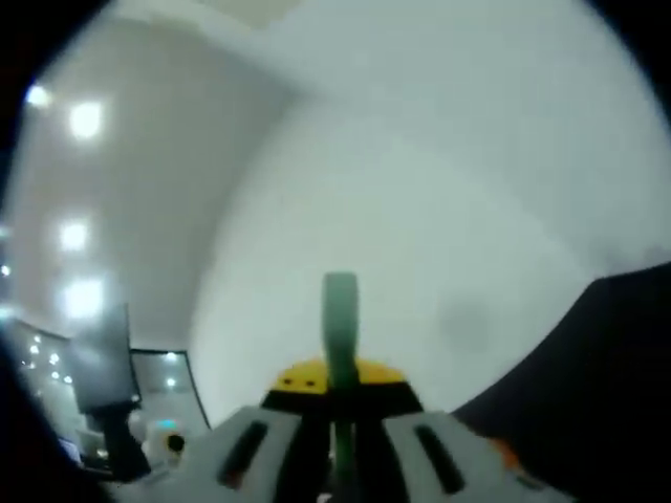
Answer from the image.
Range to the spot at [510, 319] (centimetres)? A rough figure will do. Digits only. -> 37
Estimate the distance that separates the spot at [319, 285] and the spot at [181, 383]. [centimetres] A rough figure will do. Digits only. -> 248
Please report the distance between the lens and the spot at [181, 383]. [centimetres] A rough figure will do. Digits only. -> 170
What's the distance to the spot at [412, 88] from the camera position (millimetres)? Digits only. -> 420
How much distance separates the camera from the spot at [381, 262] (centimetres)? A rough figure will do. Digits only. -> 60
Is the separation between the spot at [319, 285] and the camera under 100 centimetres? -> yes
